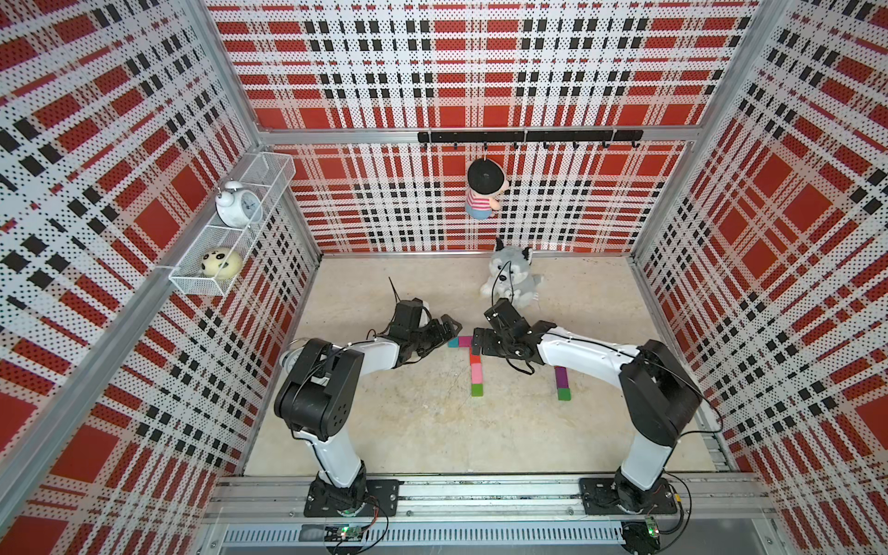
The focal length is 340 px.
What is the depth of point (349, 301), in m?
1.111
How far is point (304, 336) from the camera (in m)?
1.030
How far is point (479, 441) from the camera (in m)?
0.833
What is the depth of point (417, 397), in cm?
90.3
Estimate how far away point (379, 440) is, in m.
0.838
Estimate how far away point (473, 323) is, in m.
0.882
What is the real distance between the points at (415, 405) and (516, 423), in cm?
26.5
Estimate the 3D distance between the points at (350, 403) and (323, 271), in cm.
80.6
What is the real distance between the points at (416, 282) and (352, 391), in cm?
67.1
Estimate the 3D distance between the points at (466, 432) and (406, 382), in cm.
20.9
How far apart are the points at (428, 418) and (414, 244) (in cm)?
65.1
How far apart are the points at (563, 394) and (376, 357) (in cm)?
53.5
